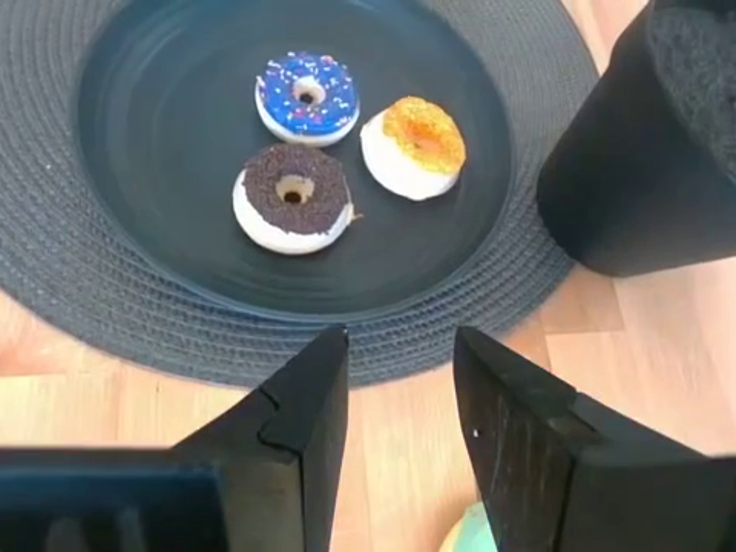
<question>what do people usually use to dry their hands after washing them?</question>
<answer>A towel</answer>
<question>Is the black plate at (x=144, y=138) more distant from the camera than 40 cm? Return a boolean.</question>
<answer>false</answer>
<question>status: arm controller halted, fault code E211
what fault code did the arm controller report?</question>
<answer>E211</answer>
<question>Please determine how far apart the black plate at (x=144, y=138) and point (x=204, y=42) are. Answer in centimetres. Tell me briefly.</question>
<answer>Roughly 6.2 cm in a straight line.</answer>
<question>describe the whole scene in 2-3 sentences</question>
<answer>Three small donuts, topped in blue, dark brown and orange, sit on a dark plate on a round grey woven placemat. A black cup-like container stands to the right on a light wood surface. Two black gripper jaws reach in from the bottom, with part of a pale green and yellowish object showing between them.</answer>
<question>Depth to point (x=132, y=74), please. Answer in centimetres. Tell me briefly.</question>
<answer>Depth: 22.3 cm.</answer>
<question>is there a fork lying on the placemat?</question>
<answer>No, no fork there</answer>
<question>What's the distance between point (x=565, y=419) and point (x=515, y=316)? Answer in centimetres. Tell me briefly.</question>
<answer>The distance is about 17.8 cm.</answer>
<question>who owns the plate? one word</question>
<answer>Unknown</answer>
